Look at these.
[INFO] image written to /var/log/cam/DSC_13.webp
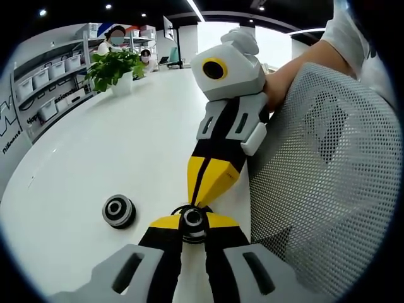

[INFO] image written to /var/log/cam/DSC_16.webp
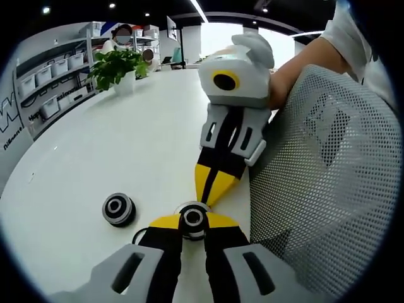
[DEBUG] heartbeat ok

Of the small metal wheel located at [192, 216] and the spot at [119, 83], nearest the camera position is the small metal wheel located at [192, 216].
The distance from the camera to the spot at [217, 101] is 5.8 inches.
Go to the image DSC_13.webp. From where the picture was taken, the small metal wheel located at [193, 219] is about 5.0 inches away.
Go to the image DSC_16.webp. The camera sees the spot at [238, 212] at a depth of 5.7 inches.
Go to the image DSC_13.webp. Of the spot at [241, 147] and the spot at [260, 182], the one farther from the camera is the spot at [260, 182].
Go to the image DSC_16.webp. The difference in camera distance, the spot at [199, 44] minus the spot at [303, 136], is 135.5 inches.
